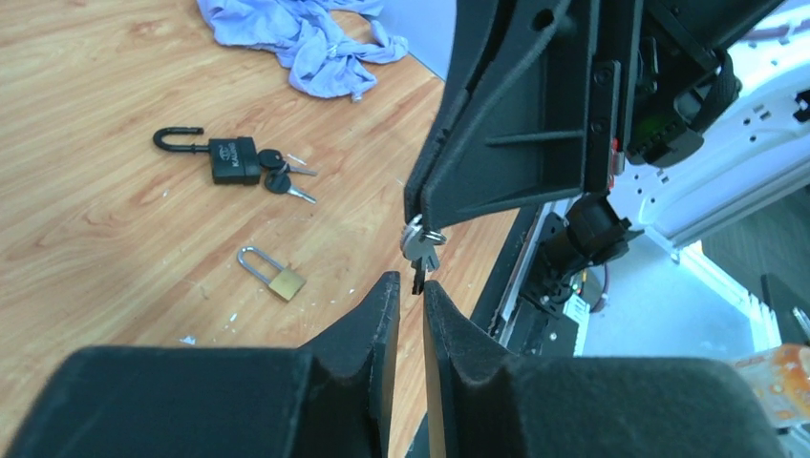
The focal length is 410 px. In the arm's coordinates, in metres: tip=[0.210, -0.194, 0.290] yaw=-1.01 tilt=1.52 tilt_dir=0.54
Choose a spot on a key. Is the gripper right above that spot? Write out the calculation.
Key: at (279, 185)
Going straight down, the gripper lands at: (410, 284)
Error right in the picture ≈ -0.059 m
Error up in the picture ≈ 0.254 m
Picture right, in the arm's axes = (cos(yaw), sin(yaw)) = (cos(-1.01), sin(-1.01)) = (0.532, -0.847)
Picture up, in the arm's axes = (-sin(yaw), cos(yaw)) = (0.847, 0.532)
Move = error right * picture right + error up * picture up = -0.059 * (0.532, -0.847) + 0.254 * (0.847, 0.532) = (0.184, 0.185) m
Target = tip + move = (0.210, -0.194) + (0.184, 0.185) = (0.394, -0.009) m
Length of the move = sqrt(0.184^2 + 0.185^2) = 0.261 m
Lined up (within 0.02 m)? 0.261 >= 0.02, so no
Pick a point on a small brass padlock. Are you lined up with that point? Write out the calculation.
Small brass padlock: at (287, 281)
Going straight down, the gripper lands at: (410, 284)
Error right in the picture ≈ -0.025 m
Error up in the picture ≈ 0.136 m
Picture right, in the arm's axes = (cos(yaw), sin(yaw)) = (cos(-1.01), sin(-1.01)) = (0.532, -0.847)
Picture up, in the arm's axes = (-sin(yaw), cos(yaw)) = (0.847, 0.532)
Move = error right * picture right + error up * picture up = -0.025 * (0.532, -0.847) + 0.136 * (0.847, 0.532) = (0.102, 0.094) m
Target = tip + move = (0.210, -0.194) + (0.102, 0.094) = (0.312, -0.100) m
Length of the move = sqrt(0.102^2 + 0.094^2) = 0.139 m
Lined up (within 0.02 m)? 0.139 >= 0.02, so no
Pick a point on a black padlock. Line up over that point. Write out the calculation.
Black padlock: at (231, 152)
Going straight down, the gripper lands at: (410, 284)
Error right in the picture ≈ -0.116 m
Error up in the picture ≈ 0.264 m
Picture right, in the arm's axes = (cos(yaw), sin(yaw)) = (cos(-1.01), sin(-1.01)) = (0.532, -0.847)
Picture up, in the arm's axes = (-sin(yaw), cos(yaw)) = (0.847, 0.532)
Move = error right * picture right + error up * picture up = -0.116 * (0.532, -0.847) + 0.264 * (0.847, 0.532) = (0.162, 0.239) m
Target = tip + move = (0.210, -0.194) + (0.162, 0.239) = (0.372, 0.045) m
Length of the move = sqrt(0.162^2 + 0.239^2) = 0.289 m
Already lined up (within 0.02 m)? 0.289 >= 0.02, so no
